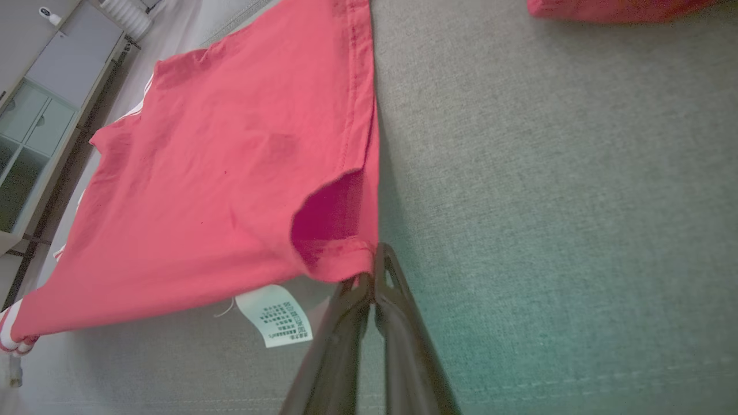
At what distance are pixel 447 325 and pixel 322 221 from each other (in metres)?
0.086

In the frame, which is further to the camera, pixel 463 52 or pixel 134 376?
pixel 134 376

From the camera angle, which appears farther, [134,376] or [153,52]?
[153,52]

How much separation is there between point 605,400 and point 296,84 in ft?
0.841

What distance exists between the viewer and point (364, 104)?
0.587ft

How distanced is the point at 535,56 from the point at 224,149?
0.223 metres

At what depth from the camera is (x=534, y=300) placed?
122mm

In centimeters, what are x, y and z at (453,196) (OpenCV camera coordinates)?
(4.3, -1.7, 14.5)

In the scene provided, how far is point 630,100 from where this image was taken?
12.1 cm

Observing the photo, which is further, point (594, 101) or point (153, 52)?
point (153, 52)

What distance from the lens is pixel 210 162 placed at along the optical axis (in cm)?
23.5

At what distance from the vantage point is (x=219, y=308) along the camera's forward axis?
20.2cm

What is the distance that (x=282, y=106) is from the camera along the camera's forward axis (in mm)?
216

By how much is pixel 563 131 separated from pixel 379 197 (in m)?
0.095

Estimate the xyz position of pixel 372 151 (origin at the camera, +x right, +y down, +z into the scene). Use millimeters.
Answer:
(2, -46, 165)

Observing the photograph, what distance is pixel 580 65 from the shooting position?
13.4 cm

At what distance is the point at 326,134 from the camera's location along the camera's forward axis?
185mm
